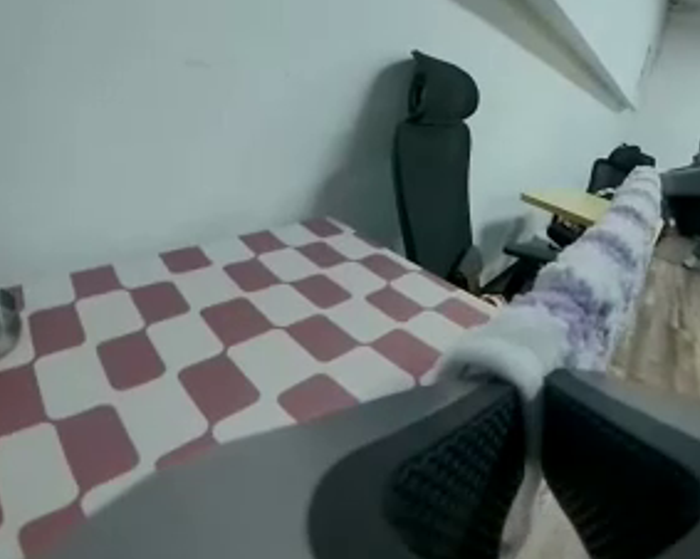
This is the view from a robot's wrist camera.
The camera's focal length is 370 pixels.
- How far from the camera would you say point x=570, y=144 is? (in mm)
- 2165 mm.
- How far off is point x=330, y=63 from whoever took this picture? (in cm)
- 71.7 cm.
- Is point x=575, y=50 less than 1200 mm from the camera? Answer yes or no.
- No.
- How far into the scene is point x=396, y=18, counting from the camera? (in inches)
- 29.4 in.
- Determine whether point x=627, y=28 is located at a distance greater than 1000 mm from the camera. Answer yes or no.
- Yes.
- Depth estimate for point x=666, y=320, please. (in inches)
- 75.5 in.
